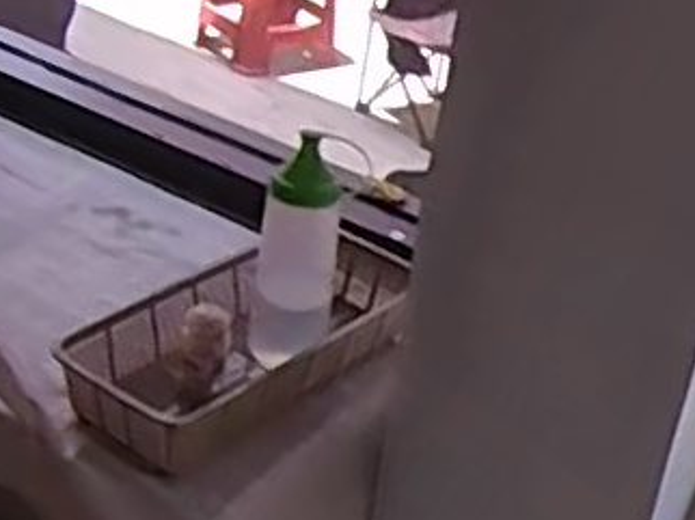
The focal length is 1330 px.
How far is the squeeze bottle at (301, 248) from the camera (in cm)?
114.2
